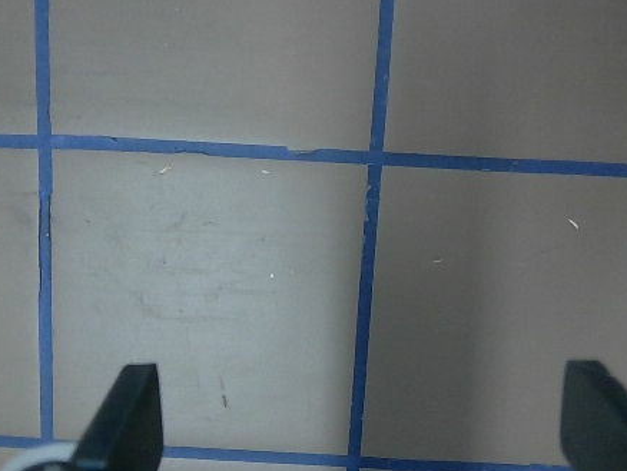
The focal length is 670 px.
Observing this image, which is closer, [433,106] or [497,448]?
[433,106]

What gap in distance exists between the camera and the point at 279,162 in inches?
19.03

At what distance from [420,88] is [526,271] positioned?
6.16 inches

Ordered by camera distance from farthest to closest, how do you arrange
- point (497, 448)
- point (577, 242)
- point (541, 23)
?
1. point (497, 448)
2. point (577, 242)
3. point (541, 23)

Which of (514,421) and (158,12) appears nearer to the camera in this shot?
(158,12)

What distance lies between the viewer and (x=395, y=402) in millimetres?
519

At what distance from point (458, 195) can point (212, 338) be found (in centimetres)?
21.3

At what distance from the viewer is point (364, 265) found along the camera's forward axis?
49.8cm

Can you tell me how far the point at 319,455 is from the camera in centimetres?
52.9

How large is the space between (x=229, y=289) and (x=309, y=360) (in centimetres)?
8.1

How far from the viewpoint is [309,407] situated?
1.709ft

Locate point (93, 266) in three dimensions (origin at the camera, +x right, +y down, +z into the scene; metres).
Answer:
(-0.164, 0.023, 0.501)

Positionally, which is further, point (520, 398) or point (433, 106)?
point (520, 398)

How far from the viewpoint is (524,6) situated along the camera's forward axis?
45.9cm

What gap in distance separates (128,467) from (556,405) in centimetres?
46.2

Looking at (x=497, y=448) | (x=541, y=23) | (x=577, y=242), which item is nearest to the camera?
(x=541, y=23)

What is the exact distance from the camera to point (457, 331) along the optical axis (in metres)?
0.507

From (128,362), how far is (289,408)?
12.9 centimetres

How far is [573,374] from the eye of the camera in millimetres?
139

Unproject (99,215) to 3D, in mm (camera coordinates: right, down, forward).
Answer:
(-158, -15, 493)

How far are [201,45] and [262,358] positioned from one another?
0.774ft

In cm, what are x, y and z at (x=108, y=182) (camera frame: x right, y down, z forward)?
(-15.0, -3.9, 48.8)

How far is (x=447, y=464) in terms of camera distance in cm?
52.9
